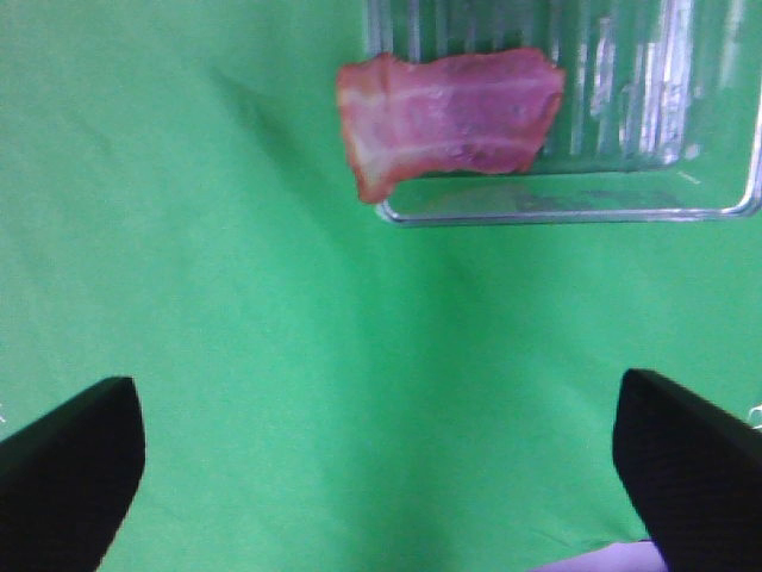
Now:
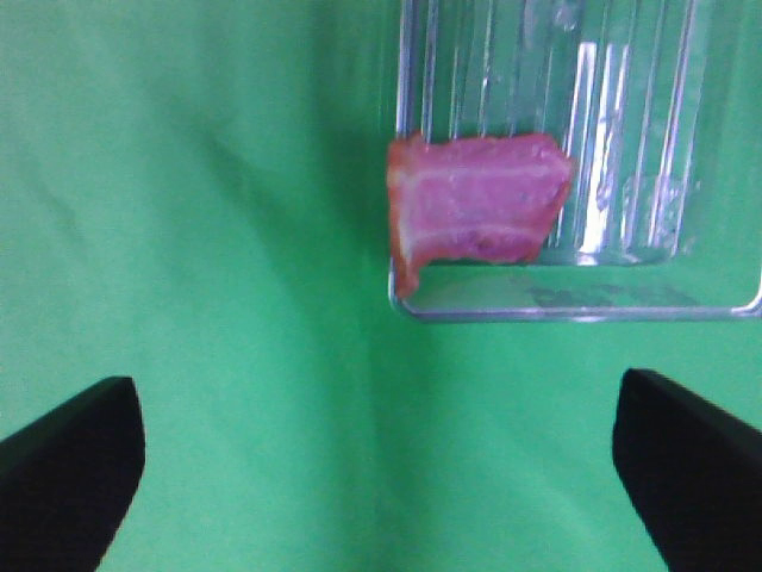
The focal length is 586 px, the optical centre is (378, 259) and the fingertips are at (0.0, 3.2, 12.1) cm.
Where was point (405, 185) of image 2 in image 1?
[360, 105]
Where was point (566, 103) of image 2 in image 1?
[552, 15]
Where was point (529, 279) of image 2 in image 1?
[524, 187]
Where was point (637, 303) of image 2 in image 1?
[620, 206]
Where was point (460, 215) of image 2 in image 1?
[452, 129]
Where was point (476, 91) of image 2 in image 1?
[461, 9]
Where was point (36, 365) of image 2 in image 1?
[91, 267]
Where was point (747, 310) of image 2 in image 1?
[734, 211]
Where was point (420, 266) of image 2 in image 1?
[407, 178]
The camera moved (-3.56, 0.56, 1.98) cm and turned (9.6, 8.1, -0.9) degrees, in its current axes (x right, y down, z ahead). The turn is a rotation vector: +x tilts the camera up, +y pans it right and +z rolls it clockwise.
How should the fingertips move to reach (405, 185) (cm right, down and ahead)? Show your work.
Match in image 1: (360, 105)
Lens distortion: small
Corrected for the turn = (360, 105) rotated by (-9.6, -8.1, 0.9) degrees = (279, 204)
Shift in x = 279 - 405 = -126 px
Pixels from centre = 279 - 378 = -99 px
Depth = (focal length * move right - pixels from centre * move ahead) / shift = (586 * (-3.56) - (-99) * 1.98) / (-126) = (-2086.16 - (-196.02)) / (-126) = -1890.14 / (-126) = 15.0 cm
Right of the camera = (x - centre x) * depth / focal length = (405 - 378) * 15.0 / 586 = 0.7 cm
Down from the camera = (y - centre y) * depth / focal length = (185 - 259) * 15.0 / 586 = -1.9 cm
Offset = (right, down, depth) - fingertips = (0.7, -1.9, 15.0) - (0.0, 3.2, 12.1) = (0.7, -5.1, 2.9) cm
Between the fingers? no
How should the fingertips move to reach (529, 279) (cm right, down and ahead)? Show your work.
Match in image 1: (524, 187)
Lens distortion: small
Corrected for the turn = (524, 187) rotated by (-9.6, -8.1, 0.9) degrees = (438, 288)
Shift in x = 438 - 529 = -91 px
Pixels from centre = 438 - 378 = 60 px
Depth = (focal length * move right - pixels from centre * move ahead) / shift = (586 * (-3.56) - 60 * 1.98) / (-91) = (-2086.16 - 118.8) / (-91) = -2204.96 / (-91) = 24.2 cm
Right of the camera = (x - centre x) * depth / focal length = (529 - 378) * 24.2 / 586 = 6.2 cm
Down from the camera = (y - centre y) * depth / focal length = (279 - 259) * 24.2 / 586 = 0.8 cm
Offset = (right, down, depth) - fingertips = (6.2, 0.8, 24.2) - (0.0, 3.2, 12.1) = (6.2, -2.4, 12.1) cm
Between the fingers? no
